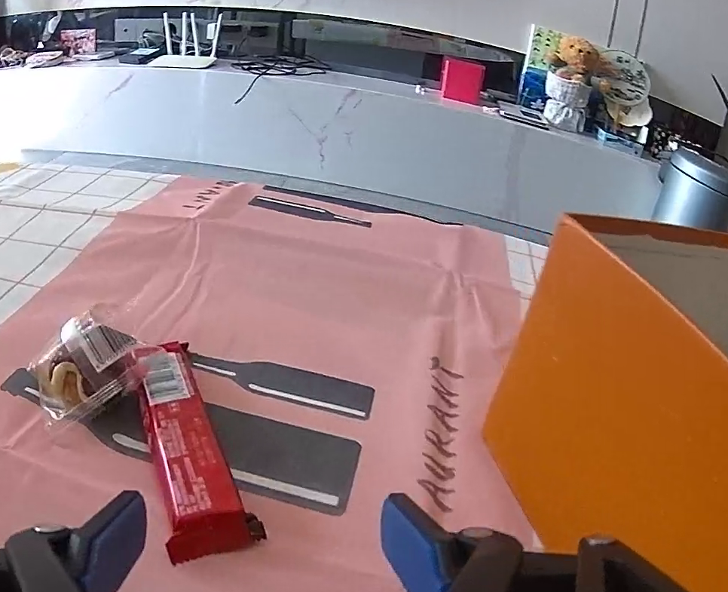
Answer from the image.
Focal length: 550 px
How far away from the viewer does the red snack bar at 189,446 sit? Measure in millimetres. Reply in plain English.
In this image, the depth of the red snack bar at 189,446 is roughly 193 millimetres.

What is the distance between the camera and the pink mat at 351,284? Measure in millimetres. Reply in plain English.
Looking through the camera, the pink mat at 351,284 is about 354 millimetres away.

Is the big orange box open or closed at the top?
The orange box is open at the top.

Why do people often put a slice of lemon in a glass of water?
They add lemon to give the water a fresh, slightly sour flavour.

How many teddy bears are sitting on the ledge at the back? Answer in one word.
One

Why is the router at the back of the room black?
The router is actually white, not black.

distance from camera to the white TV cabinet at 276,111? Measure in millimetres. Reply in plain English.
The range from the camera to the white TV cabinet at 276,111 is 1600 millimetres.

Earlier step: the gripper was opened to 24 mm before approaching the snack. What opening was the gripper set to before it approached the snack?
The gripper was opened to 24 mm.

